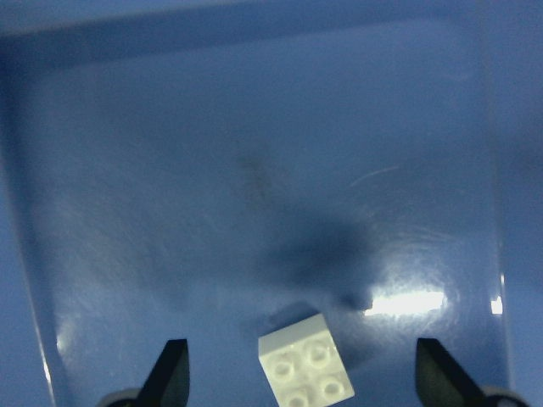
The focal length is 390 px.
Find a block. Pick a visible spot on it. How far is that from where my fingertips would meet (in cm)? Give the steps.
Where the fingertips would meet: at (304, 346), depth ≈ 16.0 cm
Block: at (299, 356), depth ≈ 16.6 cm
Ahead = object depth - fingertip depth = 16.6 - 16.0 = 0.6 cm
Right of the fingertips ≈ -0.2 cm
Down from the fingertips ≈ 0.6 cm
Straight-line distance = √(ahead² + right² + down²) = √(0.6² + (-0.2)² + 0.6²) = 0.9 cm
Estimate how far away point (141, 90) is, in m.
0.170
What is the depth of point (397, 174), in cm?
17.6
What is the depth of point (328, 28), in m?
0.169
